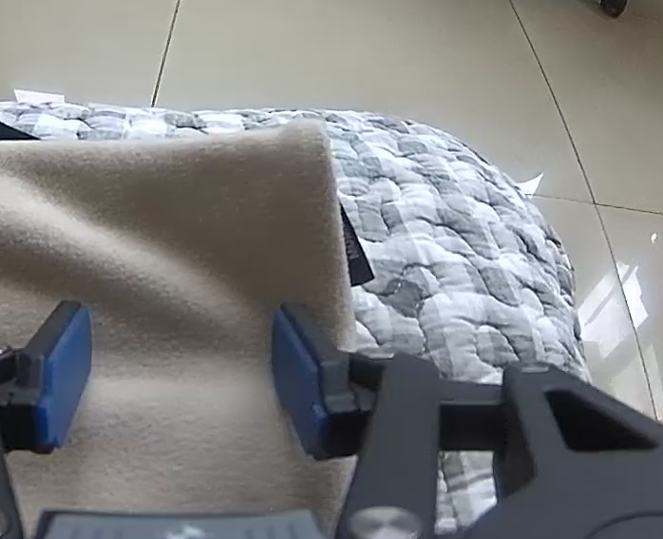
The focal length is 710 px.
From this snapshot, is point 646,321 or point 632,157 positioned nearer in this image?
point 646,321

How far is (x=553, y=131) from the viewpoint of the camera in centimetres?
100.4

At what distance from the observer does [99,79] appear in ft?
2.838

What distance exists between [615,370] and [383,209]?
1.994ft

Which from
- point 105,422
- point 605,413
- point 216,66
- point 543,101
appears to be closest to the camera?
point 605,413

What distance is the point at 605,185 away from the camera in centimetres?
95.6

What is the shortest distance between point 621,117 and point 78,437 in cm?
110.4

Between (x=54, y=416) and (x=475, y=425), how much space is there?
0.058 metres

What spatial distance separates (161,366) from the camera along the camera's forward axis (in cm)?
16.0

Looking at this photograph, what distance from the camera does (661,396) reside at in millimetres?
751

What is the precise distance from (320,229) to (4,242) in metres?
0.079

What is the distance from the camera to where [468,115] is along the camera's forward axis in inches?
38.52

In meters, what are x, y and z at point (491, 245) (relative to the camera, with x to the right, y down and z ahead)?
(0.060, -0.007, 0.262)

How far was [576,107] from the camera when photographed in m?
1.058

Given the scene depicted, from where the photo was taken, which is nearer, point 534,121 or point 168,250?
point 168,250

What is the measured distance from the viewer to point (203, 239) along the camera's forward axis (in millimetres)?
173

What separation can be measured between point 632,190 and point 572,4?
0.526 m

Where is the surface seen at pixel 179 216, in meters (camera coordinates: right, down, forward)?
(-0.038, -0.013, 0.175)

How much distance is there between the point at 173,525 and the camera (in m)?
0.060

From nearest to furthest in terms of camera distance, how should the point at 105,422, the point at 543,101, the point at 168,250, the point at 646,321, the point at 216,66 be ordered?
the point at 105,422 < the point at 168,250 < the point at 646,321 < the point at 216,66 < the point at 543,101

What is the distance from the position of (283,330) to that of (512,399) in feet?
0.162

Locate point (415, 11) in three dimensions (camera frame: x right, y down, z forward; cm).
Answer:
(15.3, -42.3, 113.1)

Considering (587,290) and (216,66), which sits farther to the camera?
(216,66)
